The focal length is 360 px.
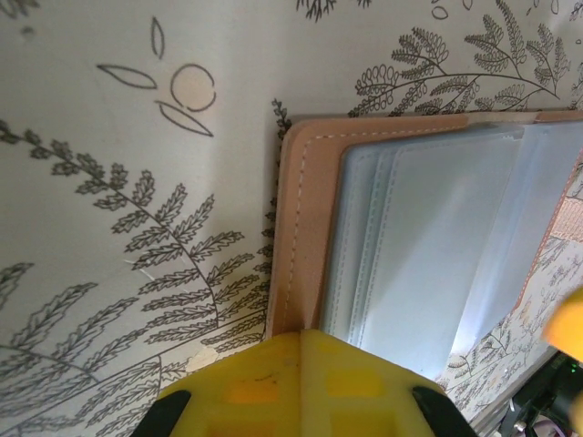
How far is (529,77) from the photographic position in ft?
0.386

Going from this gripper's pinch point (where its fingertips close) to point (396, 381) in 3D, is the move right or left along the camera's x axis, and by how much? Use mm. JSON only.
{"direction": "right", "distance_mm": 17}

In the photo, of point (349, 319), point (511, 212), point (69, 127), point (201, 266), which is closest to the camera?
point (69, 127)

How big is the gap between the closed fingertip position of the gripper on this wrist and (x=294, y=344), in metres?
0.013

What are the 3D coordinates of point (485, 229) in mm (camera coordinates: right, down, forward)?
(66, 4, 121)

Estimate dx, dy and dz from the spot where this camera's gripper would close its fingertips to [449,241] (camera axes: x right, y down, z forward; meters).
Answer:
(0.046, -0.027, 0.014)

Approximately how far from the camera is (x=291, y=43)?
63 mm

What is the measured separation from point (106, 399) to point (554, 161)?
16.5cm

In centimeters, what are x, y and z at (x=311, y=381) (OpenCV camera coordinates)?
(0.3, 3.0, 6.6)

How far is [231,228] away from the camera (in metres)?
0.071

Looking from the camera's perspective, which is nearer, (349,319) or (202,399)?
(202,399)

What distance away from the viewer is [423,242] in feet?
0.326

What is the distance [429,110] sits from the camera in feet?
0.306

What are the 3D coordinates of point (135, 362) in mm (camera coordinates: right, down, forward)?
(-32, 29, 70)

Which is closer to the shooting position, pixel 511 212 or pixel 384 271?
pixel 384 271

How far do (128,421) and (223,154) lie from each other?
0.061 metres

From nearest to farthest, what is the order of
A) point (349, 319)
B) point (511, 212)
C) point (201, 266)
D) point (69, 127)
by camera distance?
point (69, 127), point (201, 266), point (349, 319), point (511, 212)

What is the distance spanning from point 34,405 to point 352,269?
2.66 inches

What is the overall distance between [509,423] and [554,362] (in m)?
0.090

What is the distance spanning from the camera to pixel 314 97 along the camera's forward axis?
0.070 metres

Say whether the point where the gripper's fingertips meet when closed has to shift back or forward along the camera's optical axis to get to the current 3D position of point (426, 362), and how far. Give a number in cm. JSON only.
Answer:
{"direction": "forward", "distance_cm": 4.0}

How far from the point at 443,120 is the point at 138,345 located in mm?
89

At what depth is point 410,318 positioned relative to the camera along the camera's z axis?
4.39 inches

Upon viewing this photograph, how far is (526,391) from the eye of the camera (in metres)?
0.353

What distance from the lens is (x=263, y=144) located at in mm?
68

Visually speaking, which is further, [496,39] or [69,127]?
[496,39]

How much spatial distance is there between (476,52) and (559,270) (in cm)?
22.5
